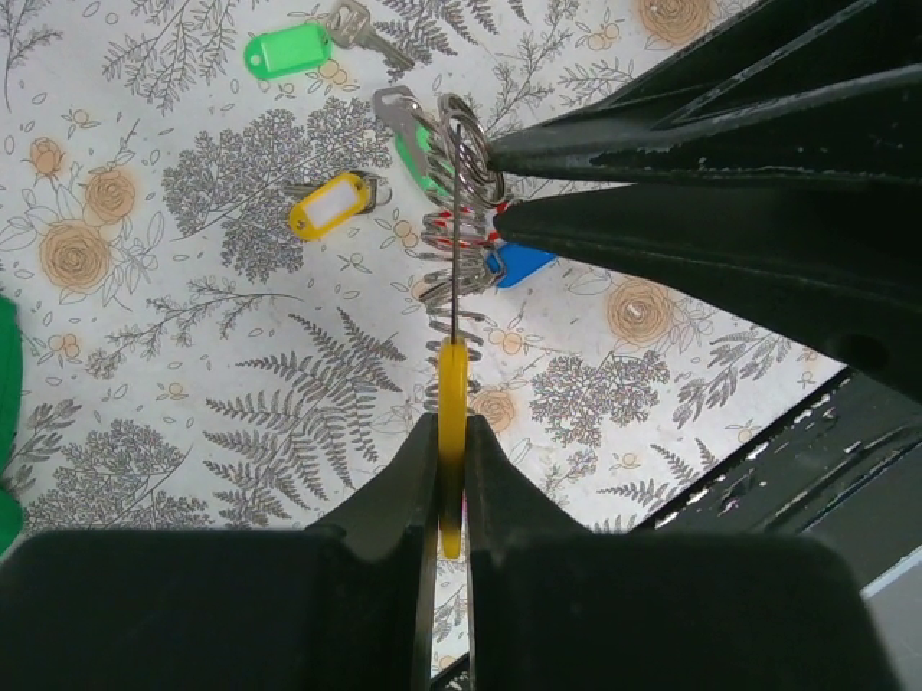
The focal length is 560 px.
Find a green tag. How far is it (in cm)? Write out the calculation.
Location: (298, 49)
Edge pixels: (245, 62), (330, 41)
Apparent size = sqrt((330 - 245)^2 + (62 - 41)^2) = 88 px
Real size ≈ 4.8 cm
Distance from the camera = focal length * real size / apparent size = 560 * 4.8 / 88 = 30.5 cm
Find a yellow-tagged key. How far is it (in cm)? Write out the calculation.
Location: (343, 197)
Edge pixels: (293, 229), (365, 183)
Apparent size = sqrt((365 - 293)^2 + (229 - 183)^2) = 85 px
Real size ≈ 4.9 cm
Distance from the camera = focal length * real size / apparent size = 560 * 4.9 / 85 = 32.3 cm
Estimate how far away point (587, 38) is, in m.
0.309
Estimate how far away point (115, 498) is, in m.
0.332
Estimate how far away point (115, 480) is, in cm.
33.1
